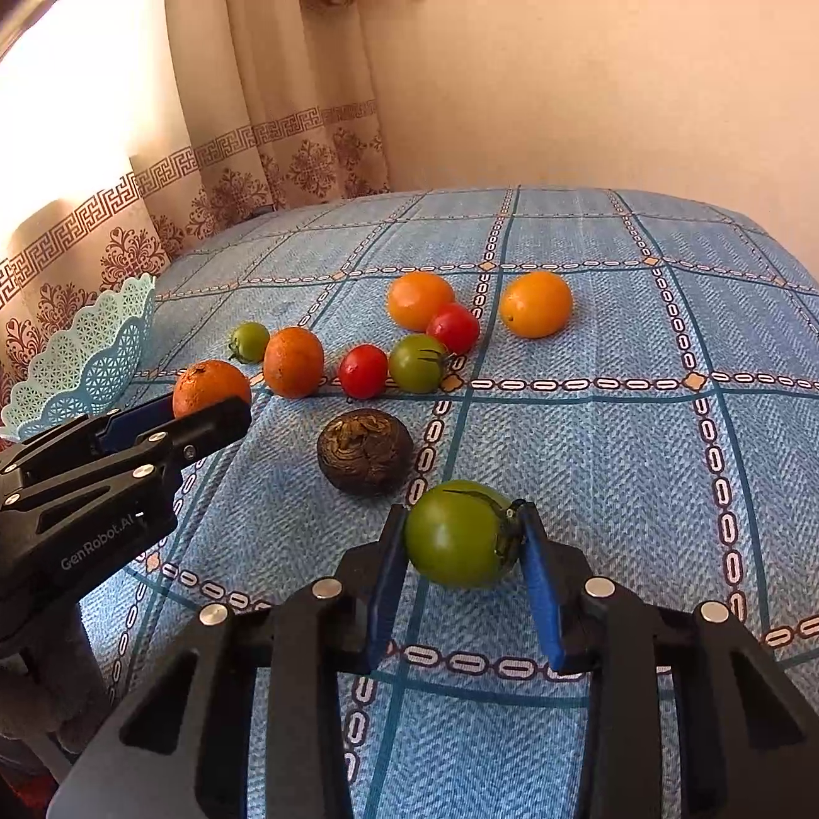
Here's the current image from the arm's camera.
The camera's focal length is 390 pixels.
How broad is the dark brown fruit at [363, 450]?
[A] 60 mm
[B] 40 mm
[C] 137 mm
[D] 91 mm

[B]

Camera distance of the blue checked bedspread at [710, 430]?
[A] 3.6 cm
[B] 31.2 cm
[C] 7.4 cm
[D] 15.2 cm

[D]

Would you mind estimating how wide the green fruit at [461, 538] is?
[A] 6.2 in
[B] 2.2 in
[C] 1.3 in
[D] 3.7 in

[C]

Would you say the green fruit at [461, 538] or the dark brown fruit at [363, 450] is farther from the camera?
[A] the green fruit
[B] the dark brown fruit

[B]

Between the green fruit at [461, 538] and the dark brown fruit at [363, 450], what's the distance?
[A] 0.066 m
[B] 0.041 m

[A]

